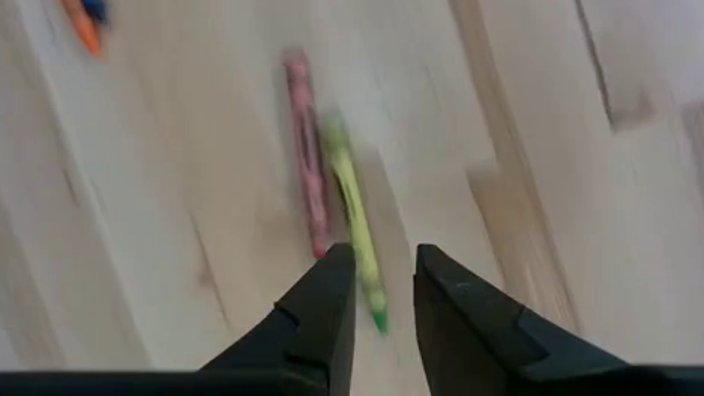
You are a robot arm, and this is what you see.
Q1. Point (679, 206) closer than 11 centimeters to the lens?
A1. no

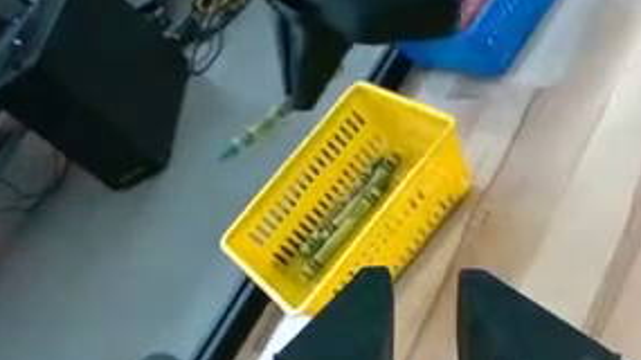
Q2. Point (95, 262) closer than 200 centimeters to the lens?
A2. no

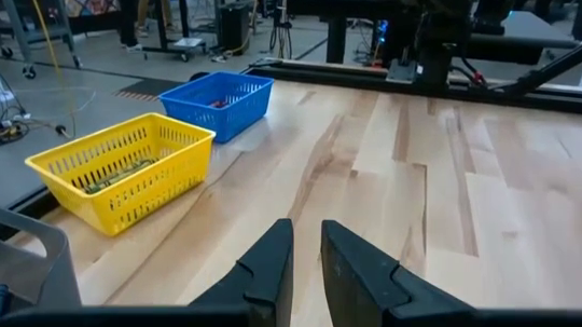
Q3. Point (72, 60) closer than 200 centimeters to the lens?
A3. no

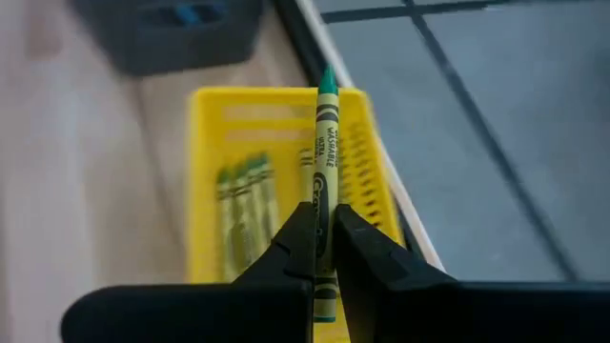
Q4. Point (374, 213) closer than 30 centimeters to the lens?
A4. yes

